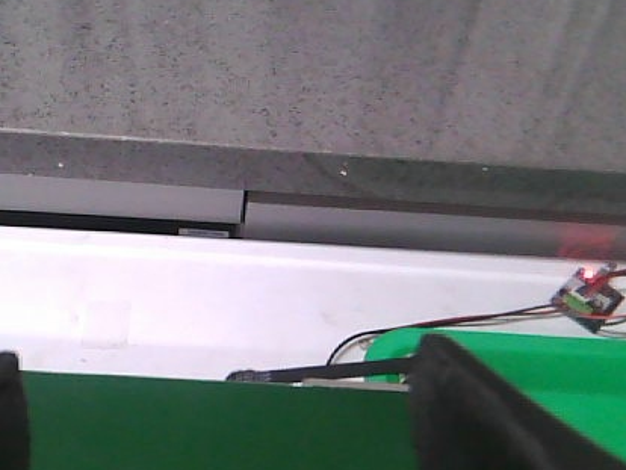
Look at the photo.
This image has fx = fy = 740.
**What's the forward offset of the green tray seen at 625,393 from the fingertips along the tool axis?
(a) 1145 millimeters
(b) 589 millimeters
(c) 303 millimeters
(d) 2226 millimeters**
c

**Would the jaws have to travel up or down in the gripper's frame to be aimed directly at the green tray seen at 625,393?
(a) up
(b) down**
b

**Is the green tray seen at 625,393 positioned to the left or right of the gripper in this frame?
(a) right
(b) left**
a

